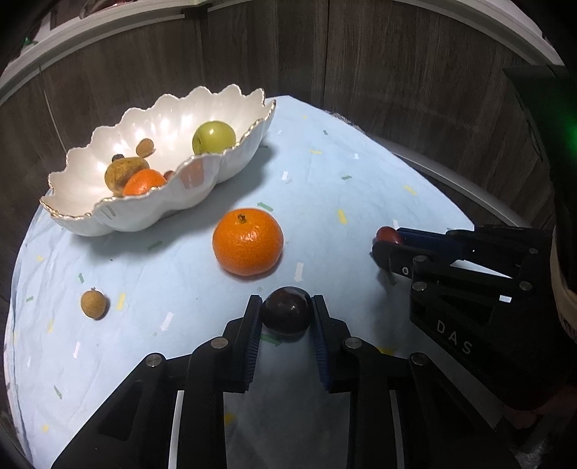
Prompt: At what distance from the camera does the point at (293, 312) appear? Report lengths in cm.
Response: ~10 centimetres

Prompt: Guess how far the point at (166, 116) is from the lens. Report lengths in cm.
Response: ~27 centimetres

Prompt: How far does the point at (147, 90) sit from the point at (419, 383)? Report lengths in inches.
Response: ~26 inches

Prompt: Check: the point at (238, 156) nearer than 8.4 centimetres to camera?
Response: No

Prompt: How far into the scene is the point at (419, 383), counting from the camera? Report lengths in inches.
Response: ~2 inches

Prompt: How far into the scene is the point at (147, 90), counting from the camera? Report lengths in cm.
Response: ~37 centimetres

